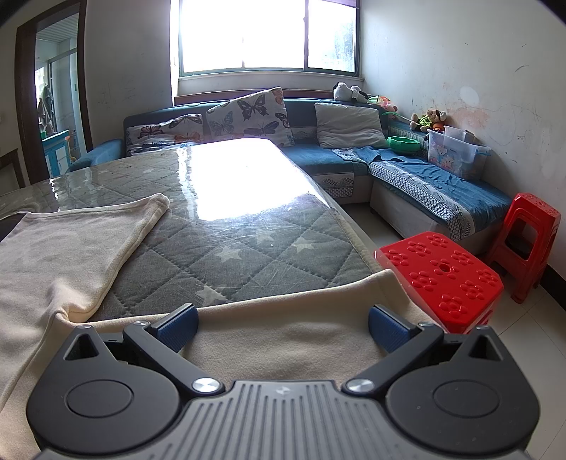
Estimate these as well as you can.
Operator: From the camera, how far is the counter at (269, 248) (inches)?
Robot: ~8.7 in
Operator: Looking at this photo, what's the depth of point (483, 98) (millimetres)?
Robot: ~1194 mm
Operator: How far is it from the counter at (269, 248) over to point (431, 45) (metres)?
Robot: ~2.393 m
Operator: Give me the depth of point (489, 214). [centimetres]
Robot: ~101.6 cm
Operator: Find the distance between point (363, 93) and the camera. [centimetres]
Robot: ~205.0 cm
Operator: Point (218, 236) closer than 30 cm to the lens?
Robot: yep
